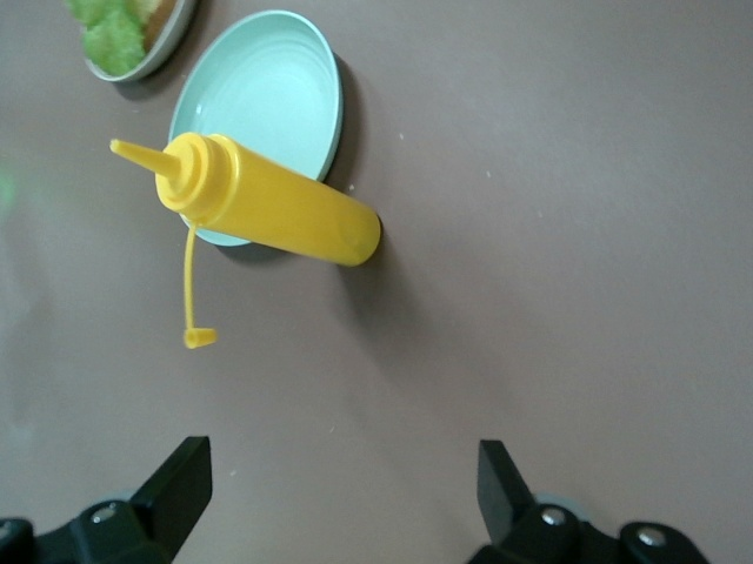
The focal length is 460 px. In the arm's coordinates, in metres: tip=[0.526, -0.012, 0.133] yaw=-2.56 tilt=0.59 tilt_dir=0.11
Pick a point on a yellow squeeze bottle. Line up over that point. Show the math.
Yellow squeeze bottle: pixel (228, 188)
Spot straight below the gripper: (473, 405)
Error right in the image ≈ -0.066 m
Error up in the image ≈ 0.111 m
Image right, in the arm's axes = (cos(yaw), sin(yaw)) = (cos(-2.56), sin(-2.56)) = (-0.836, -0.549)
Image up, in the arm's axes = (-sin(yaw), cos(yaw)) = (0.549, -0.836)
Move = error right × image right + error up × image up = -0.066 × (-0.836, -0.549) + 0.111 × (0.549, -0.836) = (0.116, -0.057) m
New position = tip + move = (0.526, -0.012) + (0.116, -0.057) = (0.642, -0.069) m
Distance to move = √(0.116² + (-0.057)²) = 0.129 m
Already lined up (within 0.02 m)? 0.129 ≥ 0.02, so no
